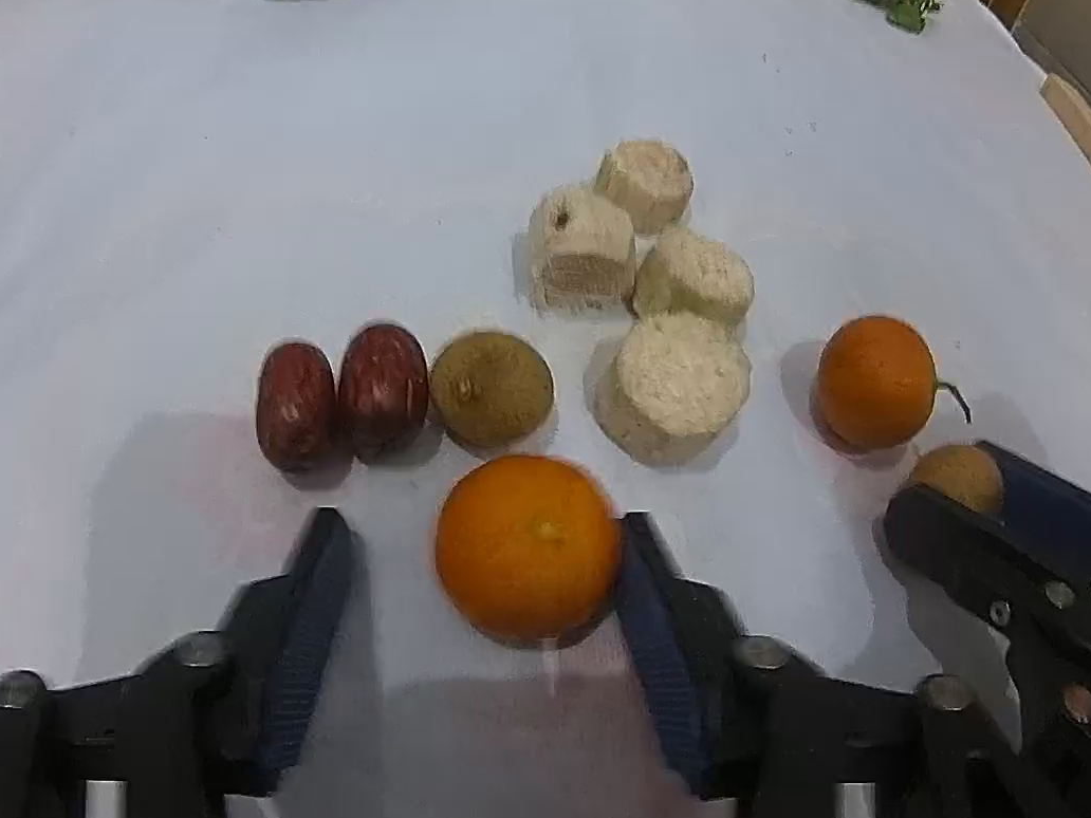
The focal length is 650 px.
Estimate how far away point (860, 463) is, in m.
0.144
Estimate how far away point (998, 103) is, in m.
0.274
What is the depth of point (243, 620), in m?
0.088
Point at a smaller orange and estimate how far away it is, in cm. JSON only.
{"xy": [530, 535], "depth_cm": 10.3}
